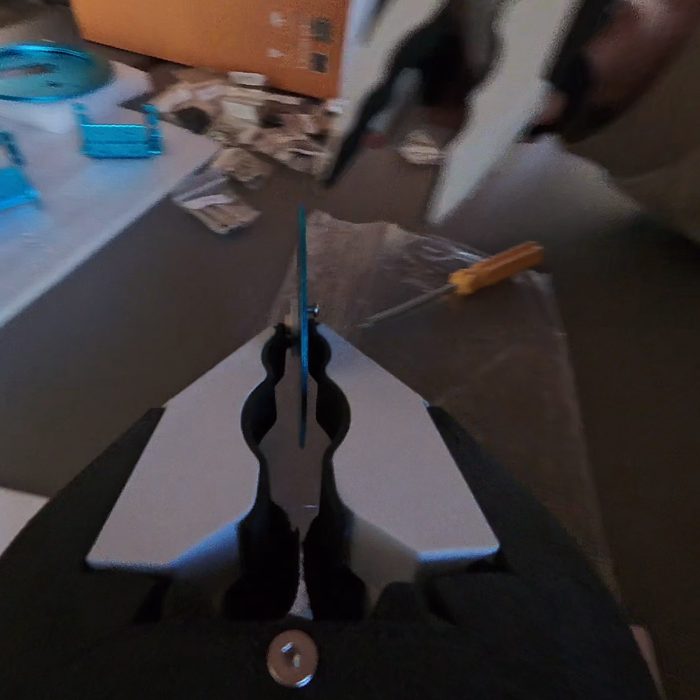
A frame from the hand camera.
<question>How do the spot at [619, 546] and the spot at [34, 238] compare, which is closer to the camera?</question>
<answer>The spot at [619, 546].</answer>
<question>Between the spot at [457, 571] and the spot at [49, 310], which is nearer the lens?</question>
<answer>The spot at [457, 571].</answer>
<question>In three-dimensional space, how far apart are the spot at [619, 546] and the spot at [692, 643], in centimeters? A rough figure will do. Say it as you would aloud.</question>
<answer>Four centimetres.</answer>
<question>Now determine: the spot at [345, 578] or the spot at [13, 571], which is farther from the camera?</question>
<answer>The spot at [345, 578].</answer>
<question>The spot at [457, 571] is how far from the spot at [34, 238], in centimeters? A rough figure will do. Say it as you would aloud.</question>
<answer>Twenty-nine centimetres.</answer>
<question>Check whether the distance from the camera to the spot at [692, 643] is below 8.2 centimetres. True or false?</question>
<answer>False.</answer>
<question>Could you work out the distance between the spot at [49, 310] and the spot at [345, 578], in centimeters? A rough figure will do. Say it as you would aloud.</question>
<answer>Twenty-one centimetres.</answer>
